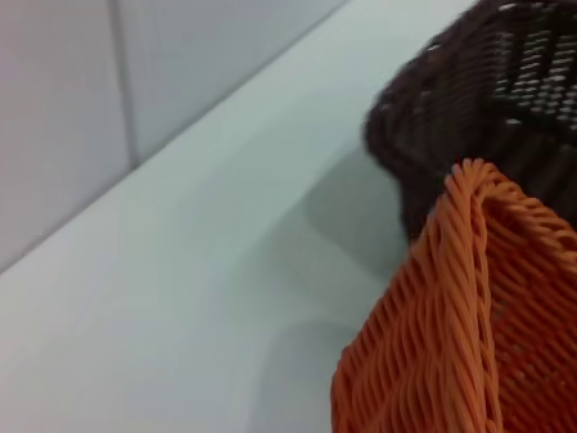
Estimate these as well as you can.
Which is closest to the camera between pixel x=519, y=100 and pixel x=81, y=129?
pixel x=81, y=129

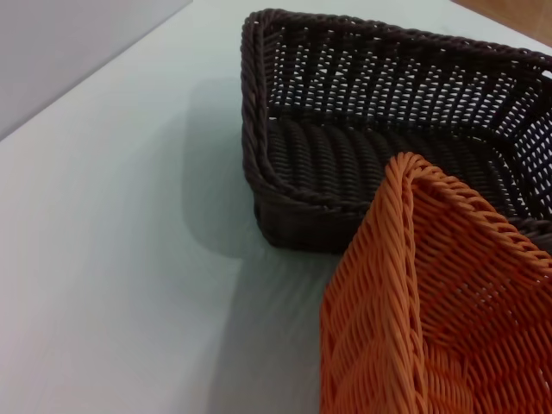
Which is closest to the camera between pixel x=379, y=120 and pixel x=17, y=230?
pixel x=17, y=230

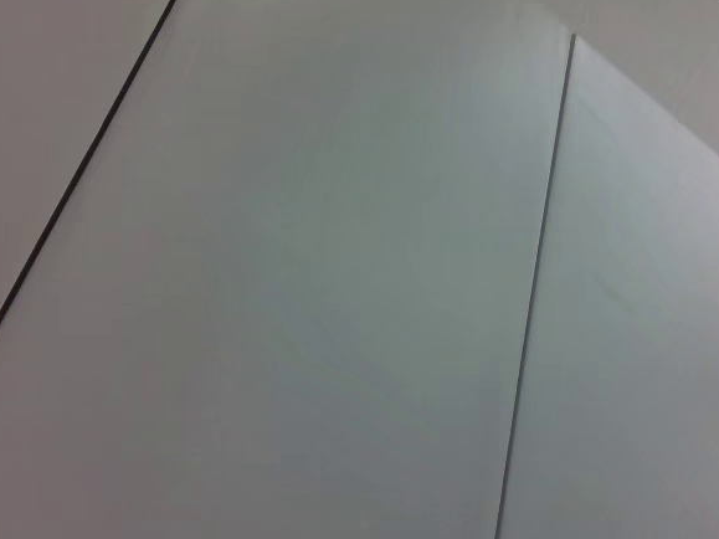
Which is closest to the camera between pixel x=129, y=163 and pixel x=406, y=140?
pixel x=129, y=163

